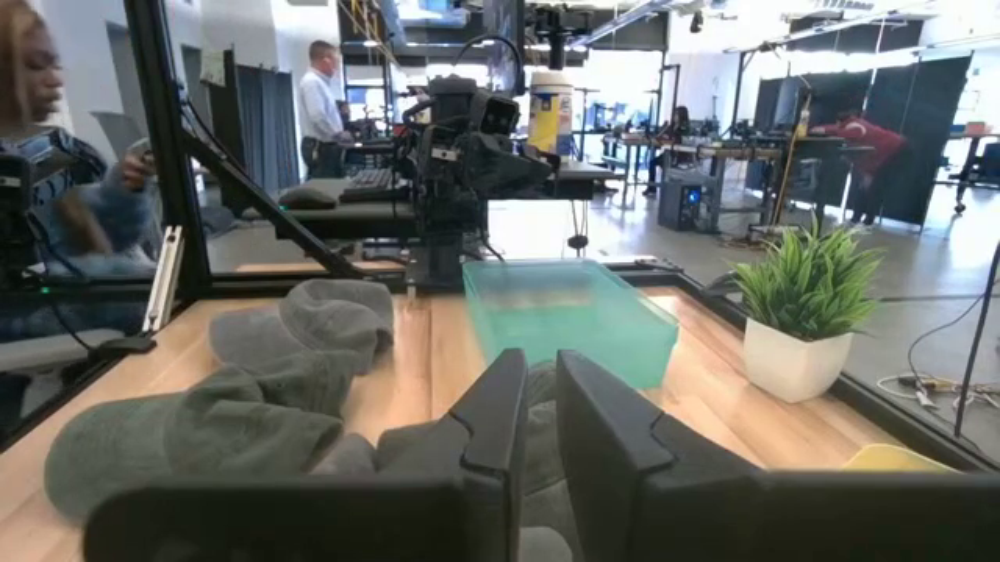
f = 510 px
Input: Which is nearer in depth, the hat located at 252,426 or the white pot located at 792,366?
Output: The hat
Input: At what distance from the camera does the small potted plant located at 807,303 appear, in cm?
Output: Around 44.6 cm
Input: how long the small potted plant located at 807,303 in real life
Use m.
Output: Around 0.152 m
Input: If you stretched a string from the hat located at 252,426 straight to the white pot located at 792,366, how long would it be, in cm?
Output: Around 45.3 cm
